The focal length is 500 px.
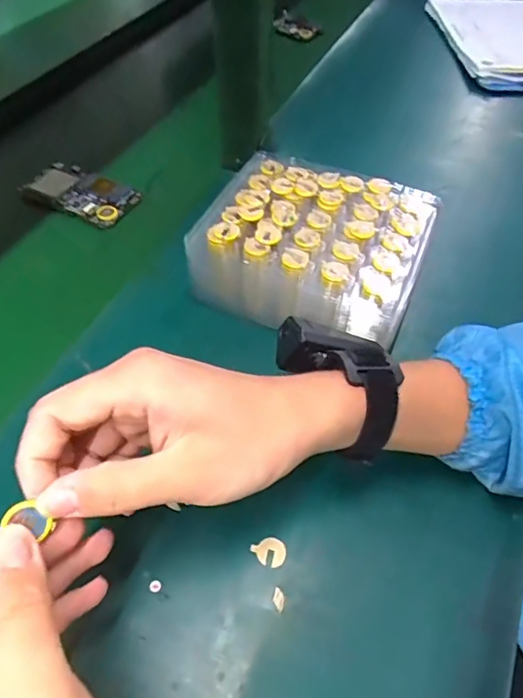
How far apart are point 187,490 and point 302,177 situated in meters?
0.29

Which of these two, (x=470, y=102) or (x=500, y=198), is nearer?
(x=500, y=198)

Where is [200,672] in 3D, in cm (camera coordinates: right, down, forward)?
(-3.3, 17.7, 27.2)

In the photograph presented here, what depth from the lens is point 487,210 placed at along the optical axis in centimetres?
54.8

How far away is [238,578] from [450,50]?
76.0cm

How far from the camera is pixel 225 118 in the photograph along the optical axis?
1.615 feet

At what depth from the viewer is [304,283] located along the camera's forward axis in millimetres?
360

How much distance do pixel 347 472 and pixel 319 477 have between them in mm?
19

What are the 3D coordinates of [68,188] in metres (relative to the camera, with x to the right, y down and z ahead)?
(-0.208, -0.173, 0.535)

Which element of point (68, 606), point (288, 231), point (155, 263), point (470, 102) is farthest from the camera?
point (470, 102)

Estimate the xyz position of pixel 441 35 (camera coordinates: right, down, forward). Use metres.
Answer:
(0.269, -0.468, 0.743)

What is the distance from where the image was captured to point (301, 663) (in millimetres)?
278

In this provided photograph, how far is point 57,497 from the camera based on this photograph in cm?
21.7

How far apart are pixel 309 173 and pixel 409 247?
0.11 meters

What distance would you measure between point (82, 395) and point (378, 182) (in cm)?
30.6

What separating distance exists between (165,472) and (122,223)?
35.4 cm

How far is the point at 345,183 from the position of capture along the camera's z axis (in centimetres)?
41.4

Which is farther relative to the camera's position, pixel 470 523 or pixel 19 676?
pixel 470 523

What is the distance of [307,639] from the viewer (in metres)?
0.28

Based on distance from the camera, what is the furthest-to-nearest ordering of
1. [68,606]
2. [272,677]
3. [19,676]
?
1. [272,677]
2. [68,606]
3. [19,676]

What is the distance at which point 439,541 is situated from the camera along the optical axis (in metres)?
0.32

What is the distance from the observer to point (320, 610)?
29.4 centimetres

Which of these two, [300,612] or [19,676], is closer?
[19,676]
